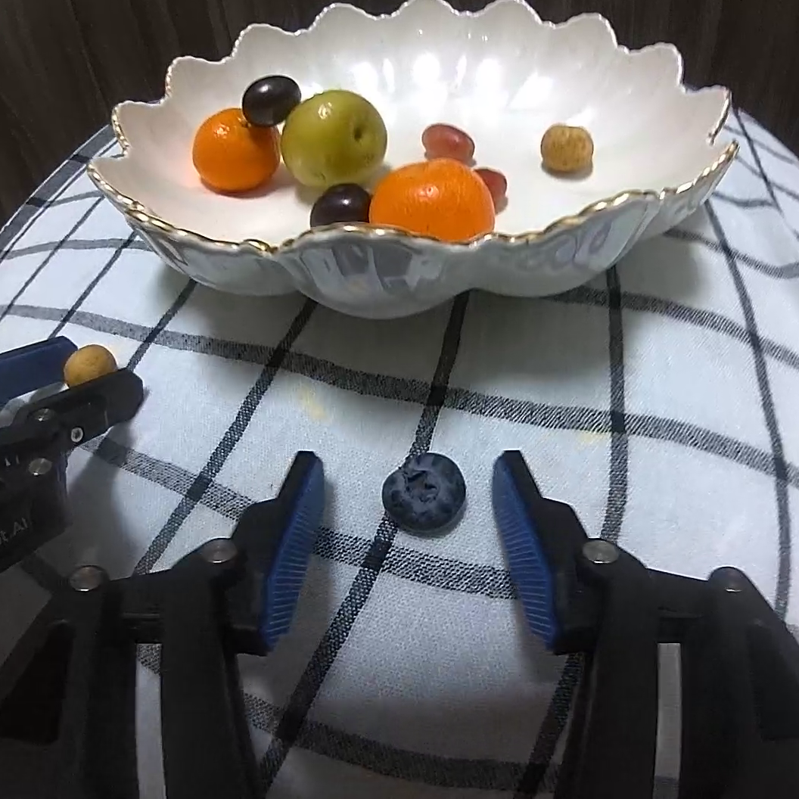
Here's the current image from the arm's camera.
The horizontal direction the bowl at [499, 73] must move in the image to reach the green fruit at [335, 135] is left.
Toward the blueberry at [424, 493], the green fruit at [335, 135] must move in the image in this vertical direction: down.
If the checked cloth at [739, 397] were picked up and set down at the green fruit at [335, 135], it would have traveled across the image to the left.
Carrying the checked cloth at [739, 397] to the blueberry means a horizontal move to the left in the frame.
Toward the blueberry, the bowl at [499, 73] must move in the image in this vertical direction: down.
